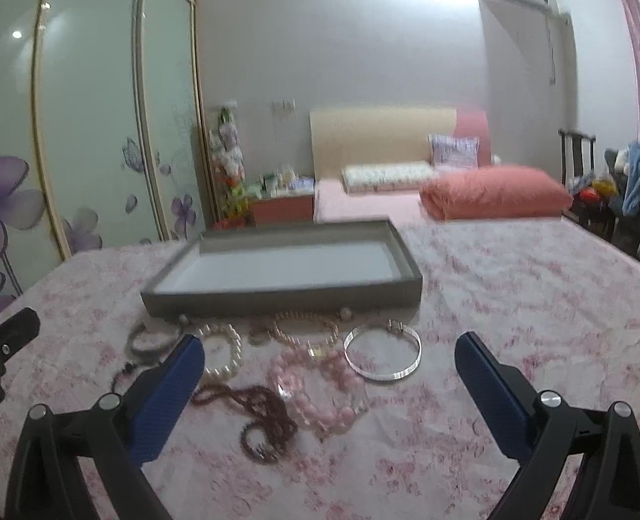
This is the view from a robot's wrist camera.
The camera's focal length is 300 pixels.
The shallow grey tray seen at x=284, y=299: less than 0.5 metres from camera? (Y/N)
Y.
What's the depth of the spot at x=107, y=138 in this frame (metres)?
1.09 metres.
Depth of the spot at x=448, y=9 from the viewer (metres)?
1.69 metres.
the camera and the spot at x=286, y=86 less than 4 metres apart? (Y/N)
Y.
